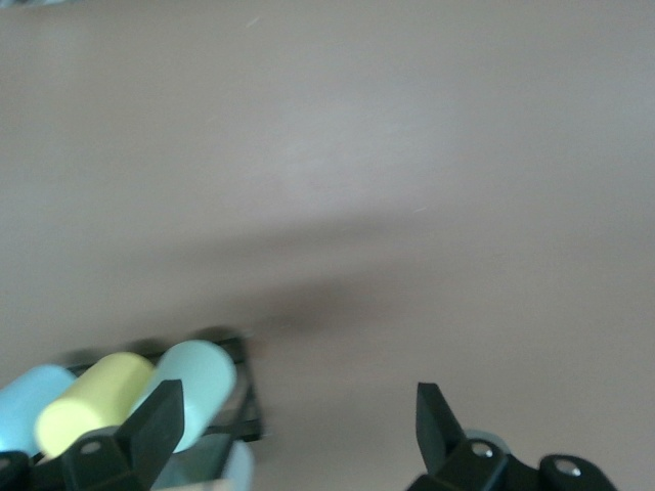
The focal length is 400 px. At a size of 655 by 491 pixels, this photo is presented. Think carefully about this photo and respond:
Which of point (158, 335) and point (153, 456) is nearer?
point (153, 456)

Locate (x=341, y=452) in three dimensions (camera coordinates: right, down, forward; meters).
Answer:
(0.014, 0.262, 0.501)

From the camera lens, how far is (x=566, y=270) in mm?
473

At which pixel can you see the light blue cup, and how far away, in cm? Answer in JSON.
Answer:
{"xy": [31, 393], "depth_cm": 36.5}

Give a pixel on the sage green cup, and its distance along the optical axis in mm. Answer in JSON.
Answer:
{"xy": [197, 393], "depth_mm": 341}

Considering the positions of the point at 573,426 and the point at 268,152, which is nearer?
the point at 268,152

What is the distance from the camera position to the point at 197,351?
0.38 m

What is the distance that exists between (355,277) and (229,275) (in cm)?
14.8

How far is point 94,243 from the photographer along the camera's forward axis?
457mm

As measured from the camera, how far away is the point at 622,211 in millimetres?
464

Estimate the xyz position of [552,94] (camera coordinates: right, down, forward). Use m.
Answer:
(0.251, -0.173, 0.444)

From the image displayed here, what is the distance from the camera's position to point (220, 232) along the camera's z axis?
1.503ft

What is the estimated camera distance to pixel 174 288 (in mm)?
466

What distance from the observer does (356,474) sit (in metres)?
0.51

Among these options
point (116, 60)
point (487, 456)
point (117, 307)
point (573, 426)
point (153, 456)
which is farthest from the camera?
point (573, 426)

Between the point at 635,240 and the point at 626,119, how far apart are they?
14.3cm

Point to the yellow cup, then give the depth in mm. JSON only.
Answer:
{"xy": [93, 402], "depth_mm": 326}

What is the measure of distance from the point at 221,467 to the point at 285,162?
312 millimetres

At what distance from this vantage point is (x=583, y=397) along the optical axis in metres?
0.50

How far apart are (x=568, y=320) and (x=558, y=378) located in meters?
0.08
